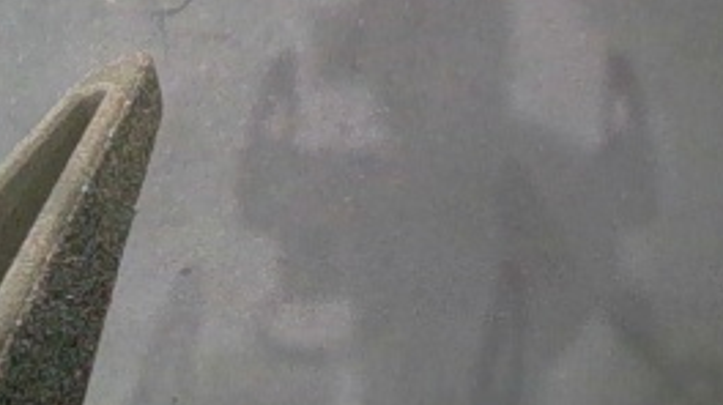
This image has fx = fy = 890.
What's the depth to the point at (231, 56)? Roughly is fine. approximately 28 cm
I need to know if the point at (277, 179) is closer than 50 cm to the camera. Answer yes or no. yes
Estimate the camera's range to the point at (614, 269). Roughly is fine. approximately 28 cm
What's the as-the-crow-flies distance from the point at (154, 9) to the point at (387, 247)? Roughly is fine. approximately 10 cm
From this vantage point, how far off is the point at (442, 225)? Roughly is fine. approximately 28 cm
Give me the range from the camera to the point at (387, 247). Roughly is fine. approximately 29 cm
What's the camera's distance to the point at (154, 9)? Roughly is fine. approximately 27 cm
